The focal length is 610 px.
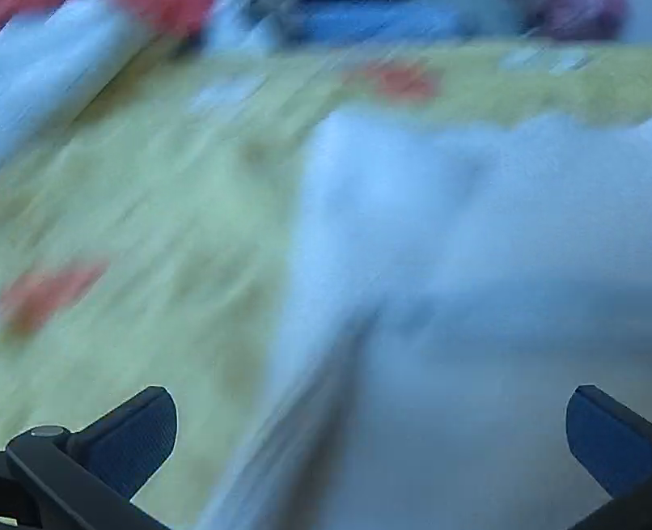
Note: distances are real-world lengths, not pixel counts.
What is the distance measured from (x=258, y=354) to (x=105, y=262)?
120mm

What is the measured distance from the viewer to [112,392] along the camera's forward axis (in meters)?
0.228

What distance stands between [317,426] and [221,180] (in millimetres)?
206

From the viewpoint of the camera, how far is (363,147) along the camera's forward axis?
13.17 inches

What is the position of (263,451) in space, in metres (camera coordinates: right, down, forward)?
(-0.020, 0.058, 0.185)

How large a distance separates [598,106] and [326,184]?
10.51 inches

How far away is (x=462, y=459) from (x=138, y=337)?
0.488 ft

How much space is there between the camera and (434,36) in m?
0.743

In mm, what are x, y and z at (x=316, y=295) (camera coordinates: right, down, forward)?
(-4, 12, 243)

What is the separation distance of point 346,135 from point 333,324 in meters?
0.153

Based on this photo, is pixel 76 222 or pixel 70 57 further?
pixel 70 57

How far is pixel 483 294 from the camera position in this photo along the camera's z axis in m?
0.246

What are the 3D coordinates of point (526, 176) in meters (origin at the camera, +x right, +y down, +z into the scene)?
(0.116, -0.051, 0.338)

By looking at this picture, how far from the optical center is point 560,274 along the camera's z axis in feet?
0.847

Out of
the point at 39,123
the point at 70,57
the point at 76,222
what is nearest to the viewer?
the point at 76,222

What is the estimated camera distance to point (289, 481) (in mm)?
176

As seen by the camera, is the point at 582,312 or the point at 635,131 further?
the point at 635,131

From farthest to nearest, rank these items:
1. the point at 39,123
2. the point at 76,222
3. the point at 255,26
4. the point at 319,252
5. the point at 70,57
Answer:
1. the point at 255,26
2. the point at 70,57
3. the point at 39,123
4. the point at 76,222
5. the point at 319,252

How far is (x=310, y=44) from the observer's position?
81.7 centimetres

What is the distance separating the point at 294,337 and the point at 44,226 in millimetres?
214

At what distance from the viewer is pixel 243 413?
0.708 ft

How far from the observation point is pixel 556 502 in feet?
0.525

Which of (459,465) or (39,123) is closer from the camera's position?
(459,465)
